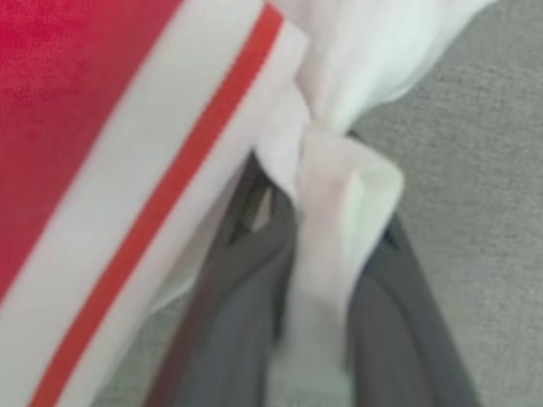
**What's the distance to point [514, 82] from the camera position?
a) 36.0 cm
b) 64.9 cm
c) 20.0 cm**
c

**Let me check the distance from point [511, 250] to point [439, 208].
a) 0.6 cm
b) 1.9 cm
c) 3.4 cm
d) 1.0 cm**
c

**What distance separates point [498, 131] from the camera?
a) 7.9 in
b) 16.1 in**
a

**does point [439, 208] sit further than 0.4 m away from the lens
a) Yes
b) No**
b

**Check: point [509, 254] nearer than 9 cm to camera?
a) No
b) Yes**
a

